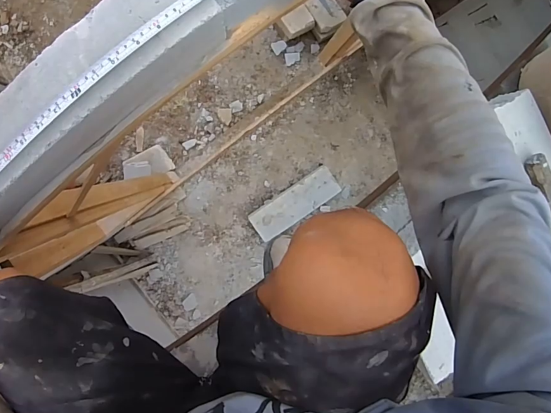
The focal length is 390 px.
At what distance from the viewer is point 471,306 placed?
24.6 centimetres

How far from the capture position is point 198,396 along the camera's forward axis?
0.421 metres

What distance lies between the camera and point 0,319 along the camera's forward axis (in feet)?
0.828

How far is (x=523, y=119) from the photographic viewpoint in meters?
0.546

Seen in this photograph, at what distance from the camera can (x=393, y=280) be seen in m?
0.245

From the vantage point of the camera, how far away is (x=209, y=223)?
2.623 m

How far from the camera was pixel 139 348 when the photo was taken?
370 mm

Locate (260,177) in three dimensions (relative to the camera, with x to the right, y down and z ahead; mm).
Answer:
(-100, -195, 2591)

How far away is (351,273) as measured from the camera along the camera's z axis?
0.782 feet

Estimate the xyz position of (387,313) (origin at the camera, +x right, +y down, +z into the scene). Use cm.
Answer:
(7.2, 7.0, 24.0)

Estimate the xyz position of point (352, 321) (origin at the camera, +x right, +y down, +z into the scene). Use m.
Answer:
(0.048, 0.072, 0.234)

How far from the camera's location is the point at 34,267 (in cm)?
126.9
